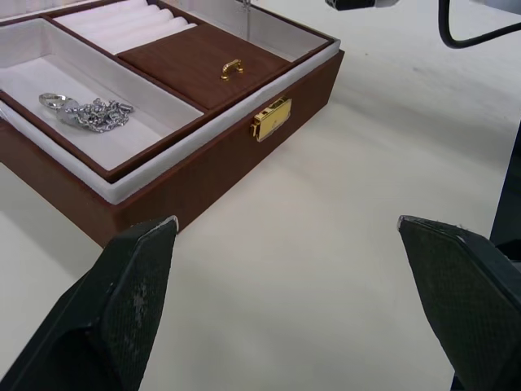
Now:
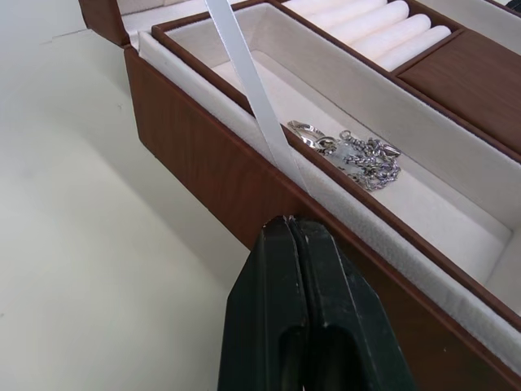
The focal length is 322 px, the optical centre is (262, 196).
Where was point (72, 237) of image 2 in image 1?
out of view
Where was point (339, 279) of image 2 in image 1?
on the gripper
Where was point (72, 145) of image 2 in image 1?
out of view
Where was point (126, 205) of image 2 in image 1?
out of view
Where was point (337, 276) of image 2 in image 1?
on the gripper
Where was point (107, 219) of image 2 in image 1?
out of view
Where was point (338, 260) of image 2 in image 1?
on the gripper
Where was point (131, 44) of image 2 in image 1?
out of view
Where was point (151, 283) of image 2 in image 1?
out of view
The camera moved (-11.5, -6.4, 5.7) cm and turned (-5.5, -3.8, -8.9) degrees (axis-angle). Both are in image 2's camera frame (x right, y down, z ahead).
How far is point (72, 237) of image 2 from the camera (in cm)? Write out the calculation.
Same point in image 1: out of view, so can't triangulate
Estimated depth ≈ 13.4 cm
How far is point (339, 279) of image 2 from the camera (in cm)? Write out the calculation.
Same point in image 1: it moves with the camera, so can't triangulate
Estimated depth ≈ 6.9 cm
